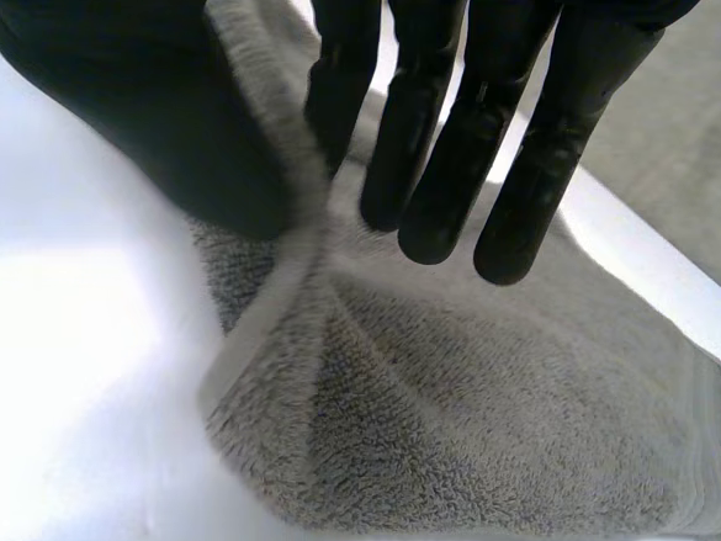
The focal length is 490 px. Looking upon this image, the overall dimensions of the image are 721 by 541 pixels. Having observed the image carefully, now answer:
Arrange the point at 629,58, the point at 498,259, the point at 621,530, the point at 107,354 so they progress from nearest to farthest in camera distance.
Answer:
the point at 629,58, the point at 498,259, the point at 107,354, the point at 621,530

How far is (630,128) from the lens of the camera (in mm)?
605

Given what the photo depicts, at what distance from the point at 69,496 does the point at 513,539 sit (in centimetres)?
15.3

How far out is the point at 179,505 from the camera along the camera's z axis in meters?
0.145

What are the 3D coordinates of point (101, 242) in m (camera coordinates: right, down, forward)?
(-0.109, -0.012, 0.202)

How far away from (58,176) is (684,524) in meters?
0.333

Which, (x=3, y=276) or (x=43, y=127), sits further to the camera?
(x=43, y=127)

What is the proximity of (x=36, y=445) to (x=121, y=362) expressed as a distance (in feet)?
0.117

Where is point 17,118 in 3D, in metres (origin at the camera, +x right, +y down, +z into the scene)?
(-0.169, -0.075, 0.236)

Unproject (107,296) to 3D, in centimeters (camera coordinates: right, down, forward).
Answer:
(-9.7, 1.0, 18.5)

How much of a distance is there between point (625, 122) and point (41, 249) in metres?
0.645

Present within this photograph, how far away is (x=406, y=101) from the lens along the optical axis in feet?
0.426

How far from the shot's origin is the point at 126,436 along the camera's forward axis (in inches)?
6.01

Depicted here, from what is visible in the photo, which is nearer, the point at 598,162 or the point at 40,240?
the point at 40,240

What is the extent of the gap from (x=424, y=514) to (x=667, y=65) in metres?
0.613

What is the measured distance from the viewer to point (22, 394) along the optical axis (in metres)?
0.150

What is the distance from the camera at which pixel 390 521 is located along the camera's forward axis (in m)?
0.164

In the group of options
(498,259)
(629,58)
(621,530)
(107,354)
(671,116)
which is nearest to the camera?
(629,58)

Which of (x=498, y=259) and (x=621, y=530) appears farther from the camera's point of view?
(x=621, y=530)

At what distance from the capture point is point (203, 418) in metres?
0.167

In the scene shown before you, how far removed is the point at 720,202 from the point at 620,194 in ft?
0.352

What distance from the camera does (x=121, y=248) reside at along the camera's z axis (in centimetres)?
20.3

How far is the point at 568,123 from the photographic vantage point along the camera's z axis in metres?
0.108
